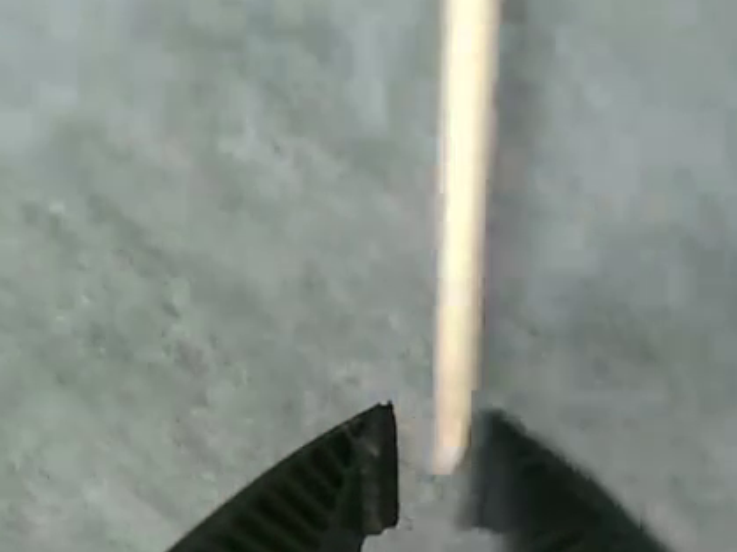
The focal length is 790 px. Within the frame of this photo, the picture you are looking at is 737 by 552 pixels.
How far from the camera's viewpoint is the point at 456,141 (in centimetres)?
11.7

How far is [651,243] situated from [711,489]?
0.160 ft

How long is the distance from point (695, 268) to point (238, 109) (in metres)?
0.075

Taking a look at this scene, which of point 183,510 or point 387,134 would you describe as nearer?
point 387,134

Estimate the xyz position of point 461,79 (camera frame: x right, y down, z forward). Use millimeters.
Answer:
(13, -28, 112)

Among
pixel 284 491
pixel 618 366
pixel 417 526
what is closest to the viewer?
pixel 284 491

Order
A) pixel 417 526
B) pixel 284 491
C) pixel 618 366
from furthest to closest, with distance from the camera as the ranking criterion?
pixel 417 526 > pixel 618 366 > pixel 284 491

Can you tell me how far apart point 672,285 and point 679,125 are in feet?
0.083

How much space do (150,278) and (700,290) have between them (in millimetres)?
94

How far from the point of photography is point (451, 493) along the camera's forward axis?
0.150 metres

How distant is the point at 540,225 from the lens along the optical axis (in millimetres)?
121

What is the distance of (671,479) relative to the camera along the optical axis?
13.5 centimetres

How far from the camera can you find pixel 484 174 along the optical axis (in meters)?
0.120

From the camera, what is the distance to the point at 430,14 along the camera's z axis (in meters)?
0.113

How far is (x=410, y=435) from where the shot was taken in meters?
0.147

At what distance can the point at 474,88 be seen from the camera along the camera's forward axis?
4.41 inches

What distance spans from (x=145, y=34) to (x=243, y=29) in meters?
0.016

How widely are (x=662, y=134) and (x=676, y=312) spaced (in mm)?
29

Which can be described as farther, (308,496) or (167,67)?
(167,67)

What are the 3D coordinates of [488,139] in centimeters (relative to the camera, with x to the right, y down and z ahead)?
(1.8, -2.0, 11.7)

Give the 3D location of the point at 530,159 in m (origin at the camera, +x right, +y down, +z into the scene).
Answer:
(0.024, -0.017, 0.117)

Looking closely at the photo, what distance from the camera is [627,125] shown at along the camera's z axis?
0.111 m
